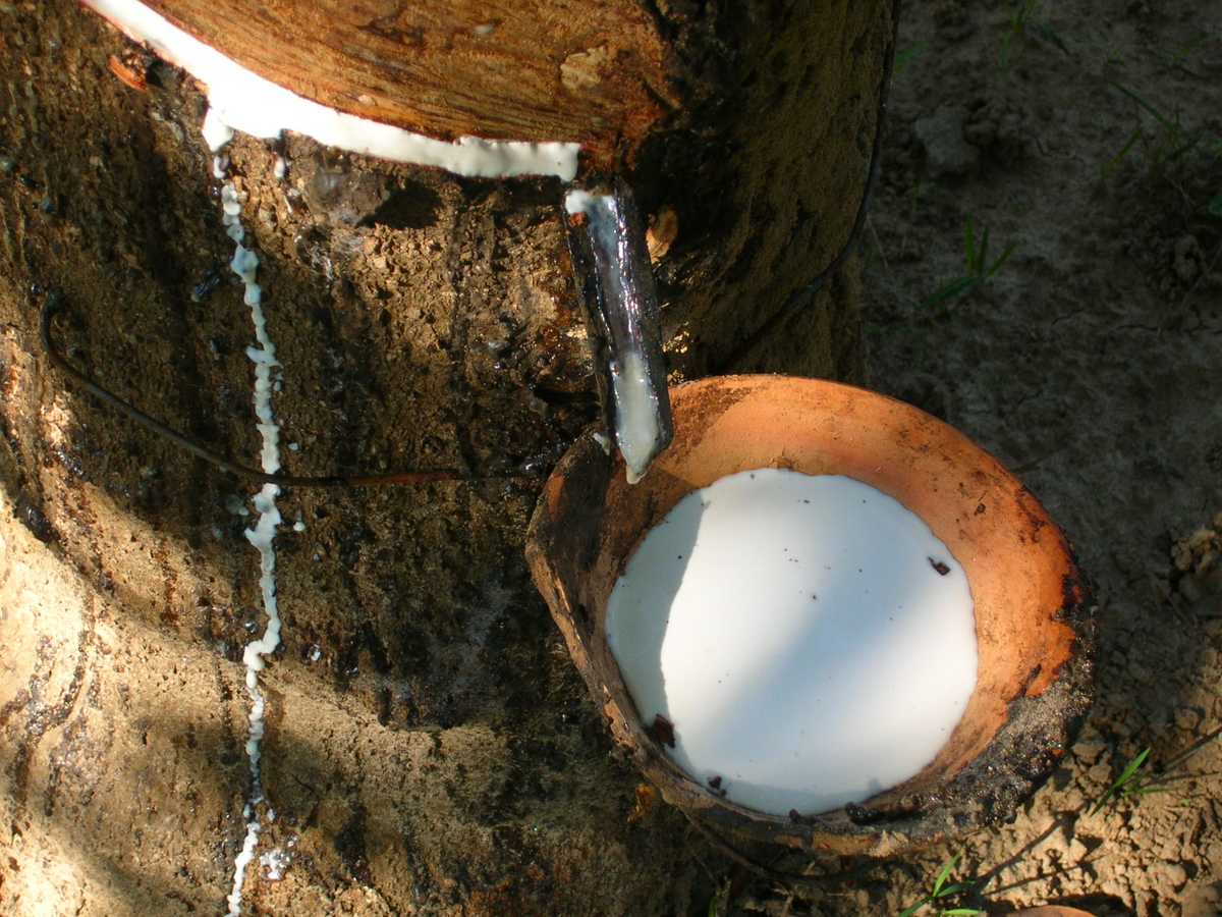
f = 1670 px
Prompt: Estimate the camera's range to the terracotta bowl at (928,488).
Response: 41.6 cm

Prompt: How long would the metal tapping spout at (621,320) be if I held it up to a ruler?
Response: 6.0 cm

Prompt: the terracotta bowl at (928,488), width
Response: 13.7 cm

Prompt: So how far away from us is the black wire at (215,457) in this picture?
Response: 39.9 cm

Prompt: What is the Euclidean distance between the metal tapping spout at (621,320) and the black wire at (215,457)?
Response: 11.0 cm

